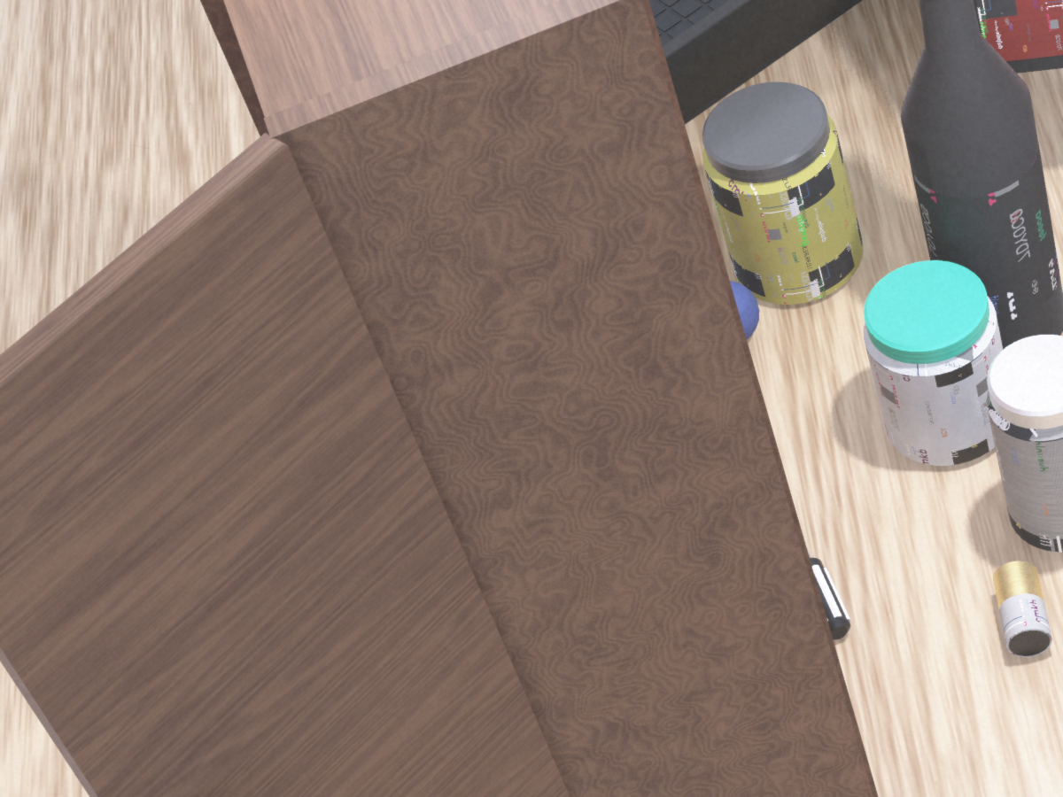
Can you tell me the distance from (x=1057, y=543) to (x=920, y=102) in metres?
0.267

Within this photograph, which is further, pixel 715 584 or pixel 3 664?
pixel 715 584

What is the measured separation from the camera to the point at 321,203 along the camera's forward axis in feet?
3.688

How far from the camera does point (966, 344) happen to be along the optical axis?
5.312ft

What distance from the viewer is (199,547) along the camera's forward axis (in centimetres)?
115.4

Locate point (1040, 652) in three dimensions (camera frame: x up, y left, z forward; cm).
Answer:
(-14.4, -28.9, 158.3)

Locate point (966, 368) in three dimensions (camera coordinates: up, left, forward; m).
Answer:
(0.017, -0.254, 1.627)

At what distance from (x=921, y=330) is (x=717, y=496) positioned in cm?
35.3

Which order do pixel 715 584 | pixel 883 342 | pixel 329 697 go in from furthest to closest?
1. pixel 883 342
2. pixel 715 584
3. pixel 329 697

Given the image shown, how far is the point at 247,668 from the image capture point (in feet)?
3.960

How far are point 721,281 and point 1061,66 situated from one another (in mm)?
543

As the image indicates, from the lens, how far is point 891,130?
1898 millimetres

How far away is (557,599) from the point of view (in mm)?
1329

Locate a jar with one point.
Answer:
[933, 360]

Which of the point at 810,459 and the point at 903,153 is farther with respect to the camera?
the point at 903,153

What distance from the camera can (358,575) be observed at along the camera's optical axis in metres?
1.233

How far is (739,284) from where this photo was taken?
1786 mm

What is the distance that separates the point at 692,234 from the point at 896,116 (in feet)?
2.447
